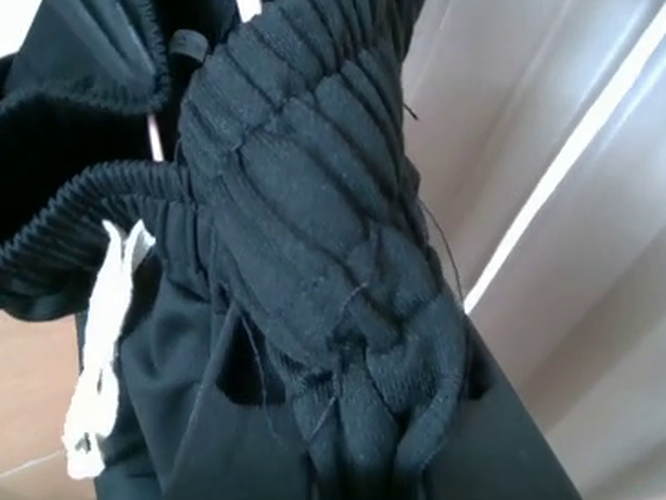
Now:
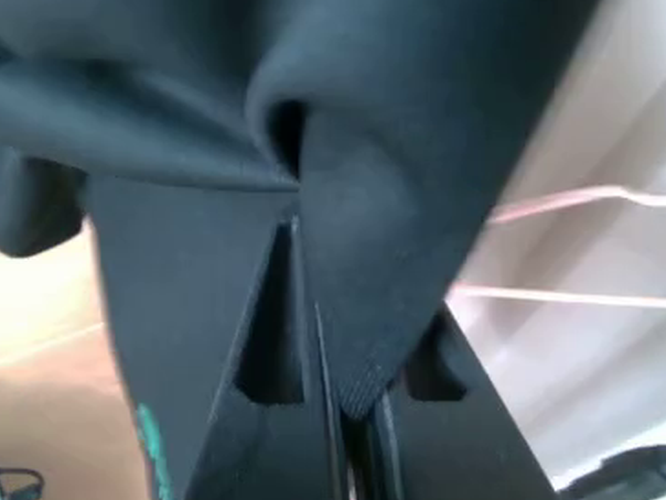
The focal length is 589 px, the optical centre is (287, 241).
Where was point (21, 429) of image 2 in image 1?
out of view
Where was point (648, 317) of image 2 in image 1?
[660, 438]
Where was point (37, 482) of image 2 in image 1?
out of view
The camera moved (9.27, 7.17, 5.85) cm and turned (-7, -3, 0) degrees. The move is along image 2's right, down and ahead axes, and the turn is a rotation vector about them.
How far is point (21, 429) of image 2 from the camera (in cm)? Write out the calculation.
Same point in image 1: out of view, so can't triangulate
Depth by eye ≈ 112.6 cm
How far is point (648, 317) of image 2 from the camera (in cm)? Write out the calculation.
Same point in image 1: (660, 438)
Lens distortion: too large to triangulate
Depth by eye ≈ 68.8 cm
